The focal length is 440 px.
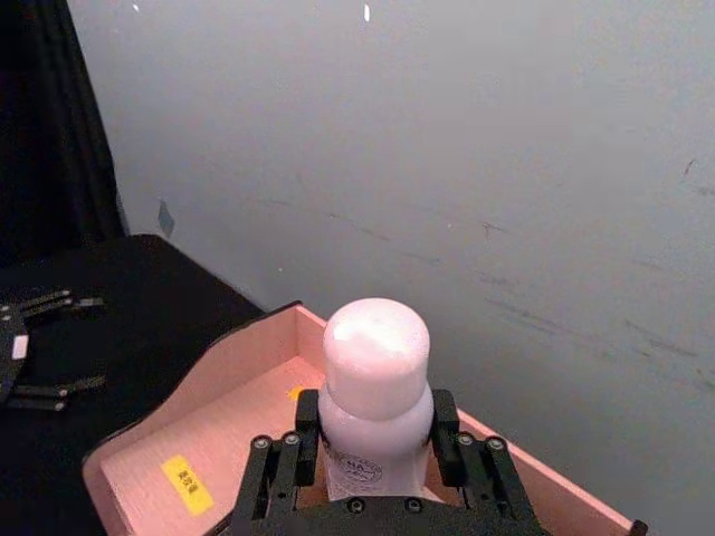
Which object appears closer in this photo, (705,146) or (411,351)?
(411,351)

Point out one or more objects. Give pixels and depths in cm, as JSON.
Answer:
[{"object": "tiered storage box", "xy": [213, 458], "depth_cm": 30.5}, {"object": "facial cleanser", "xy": [374, 352], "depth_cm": 12.9}]

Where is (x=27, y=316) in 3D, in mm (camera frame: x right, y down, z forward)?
(-260, 38, 346)

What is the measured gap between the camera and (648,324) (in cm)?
26.9

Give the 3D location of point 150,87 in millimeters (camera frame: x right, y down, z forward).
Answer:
(-304, -269, 649)

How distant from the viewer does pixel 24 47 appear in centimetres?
75.0

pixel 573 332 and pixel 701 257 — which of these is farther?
pixel 573 332

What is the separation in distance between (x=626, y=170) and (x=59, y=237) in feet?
3.173

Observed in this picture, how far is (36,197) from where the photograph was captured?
81.8cm

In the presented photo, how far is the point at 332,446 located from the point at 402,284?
275 millimetres

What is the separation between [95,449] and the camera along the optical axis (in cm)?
29.6

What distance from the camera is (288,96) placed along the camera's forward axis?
43.5cm

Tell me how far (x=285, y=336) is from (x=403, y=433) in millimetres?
256

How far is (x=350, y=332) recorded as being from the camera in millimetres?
135

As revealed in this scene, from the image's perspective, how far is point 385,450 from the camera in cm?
14.0

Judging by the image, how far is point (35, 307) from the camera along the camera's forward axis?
356mm

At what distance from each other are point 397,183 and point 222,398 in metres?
0.229

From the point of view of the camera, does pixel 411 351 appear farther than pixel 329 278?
No
